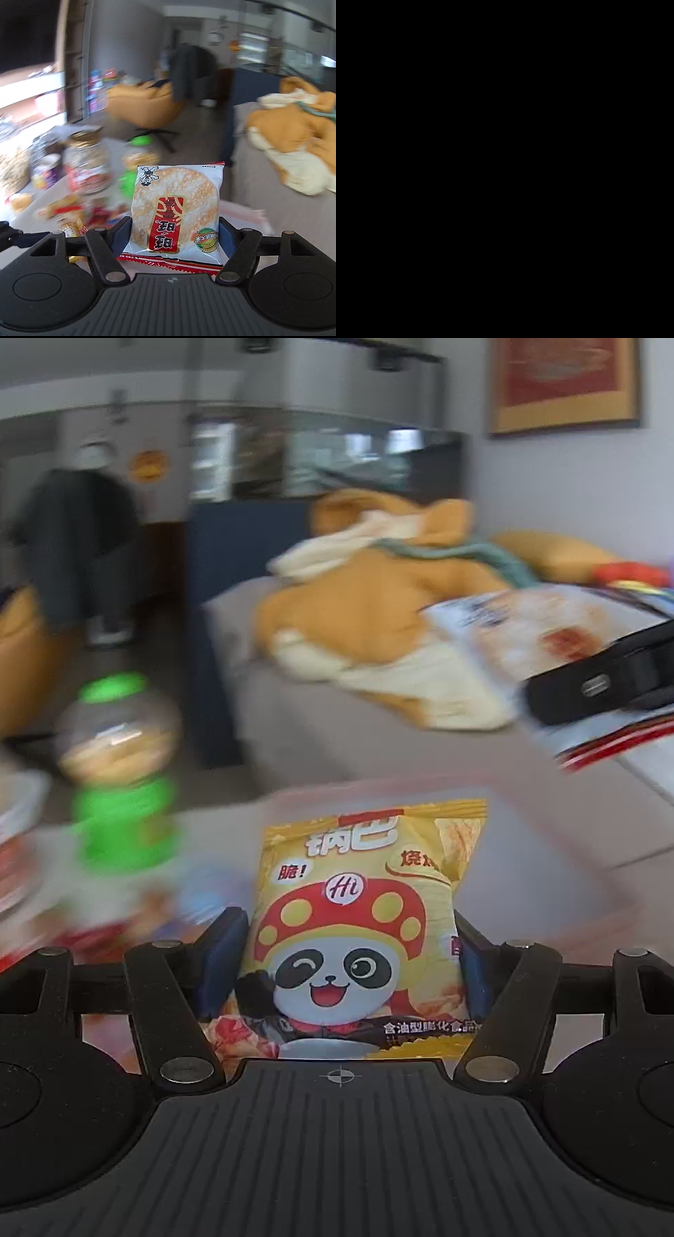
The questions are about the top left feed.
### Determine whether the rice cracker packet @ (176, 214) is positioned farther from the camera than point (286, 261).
Yes.

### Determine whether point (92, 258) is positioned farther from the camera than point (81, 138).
No.

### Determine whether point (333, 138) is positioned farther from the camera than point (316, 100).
No.

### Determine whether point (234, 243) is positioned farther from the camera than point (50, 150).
No.

